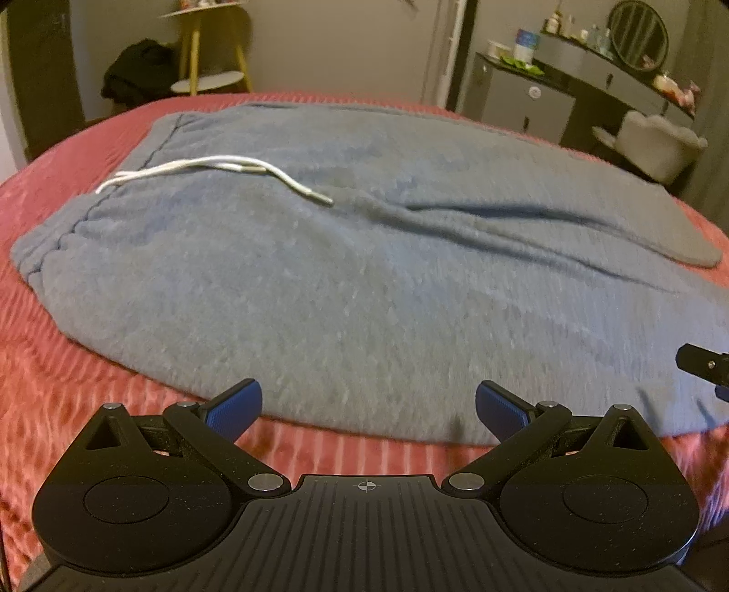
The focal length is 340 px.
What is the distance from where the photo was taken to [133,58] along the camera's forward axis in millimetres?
1113

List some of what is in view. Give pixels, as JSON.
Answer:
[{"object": "red ribbed bedspread", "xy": [54, 401]}]

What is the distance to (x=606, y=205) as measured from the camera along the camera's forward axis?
0.346 metres

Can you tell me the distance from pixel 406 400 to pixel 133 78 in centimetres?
190.2

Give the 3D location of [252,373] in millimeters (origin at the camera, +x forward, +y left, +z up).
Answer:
(169, 59, -39)

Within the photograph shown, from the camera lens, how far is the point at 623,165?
3.696 ft

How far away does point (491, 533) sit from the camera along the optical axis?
0.046 meters

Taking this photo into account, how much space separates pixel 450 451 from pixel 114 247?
266 millimetres

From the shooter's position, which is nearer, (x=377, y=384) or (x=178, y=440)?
(x=178, y=440)

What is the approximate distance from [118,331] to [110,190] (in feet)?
0.546

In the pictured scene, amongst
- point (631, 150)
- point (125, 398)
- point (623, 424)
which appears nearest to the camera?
point (623, 424)

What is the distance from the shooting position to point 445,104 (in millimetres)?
1343

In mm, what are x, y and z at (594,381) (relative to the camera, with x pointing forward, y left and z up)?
(183, -148, -54)

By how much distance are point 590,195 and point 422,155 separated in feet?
0.744

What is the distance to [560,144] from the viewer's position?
125.1 centimetres

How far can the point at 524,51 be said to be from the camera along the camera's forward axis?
1.171 metres

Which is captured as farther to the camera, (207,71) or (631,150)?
(207,71)

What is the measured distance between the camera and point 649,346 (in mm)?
211
